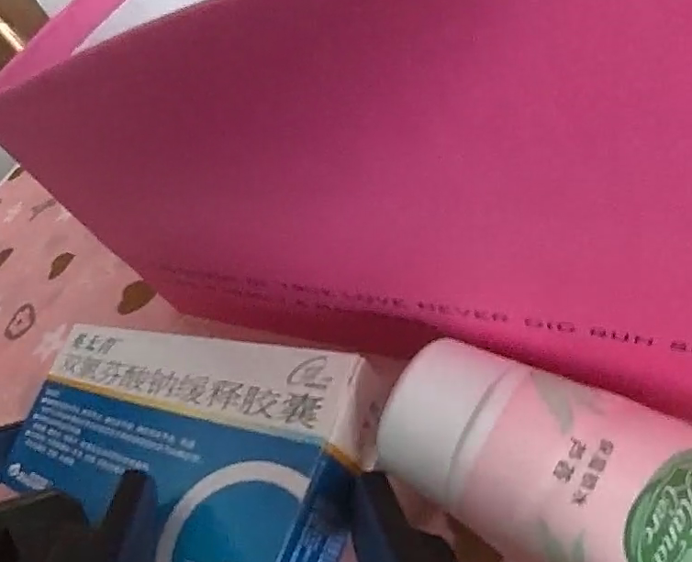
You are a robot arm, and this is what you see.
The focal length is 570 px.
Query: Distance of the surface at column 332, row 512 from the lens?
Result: The camera is 11.5 centimeters from the surface at column 332, row 512.
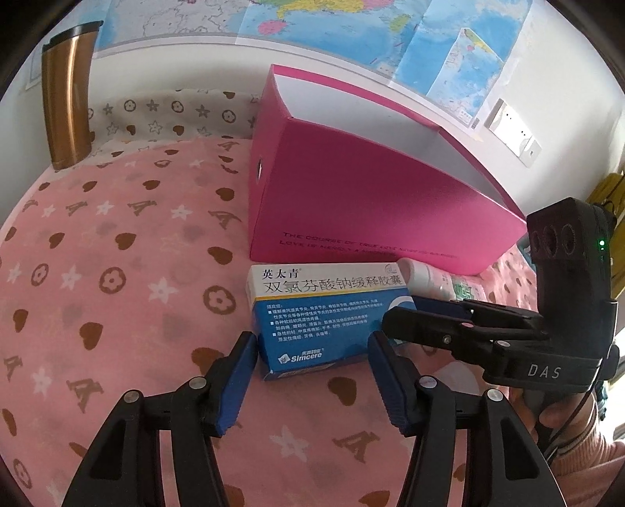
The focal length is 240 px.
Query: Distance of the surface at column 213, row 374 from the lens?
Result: The camera is 7.8 centimeters from the surface at column 213, row 374.
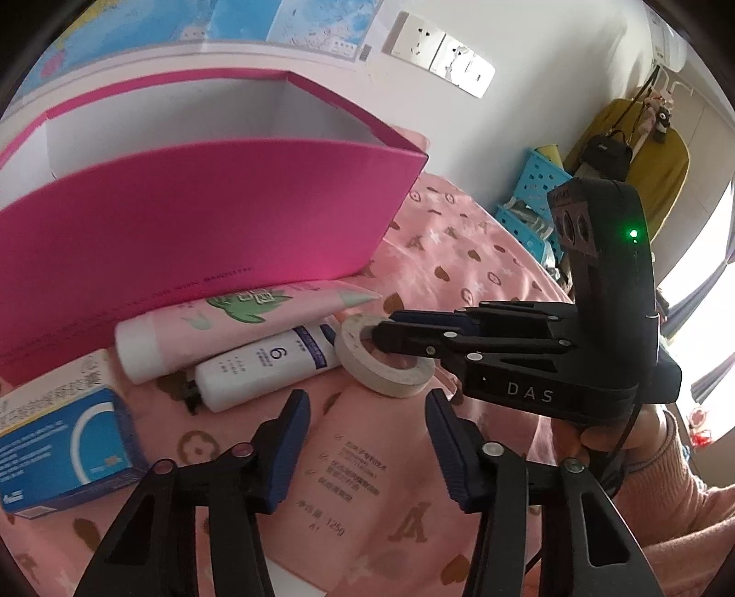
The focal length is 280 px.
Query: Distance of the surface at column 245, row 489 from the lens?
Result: The camera is 6.1 centimeters from the surface at column 245, row 489.
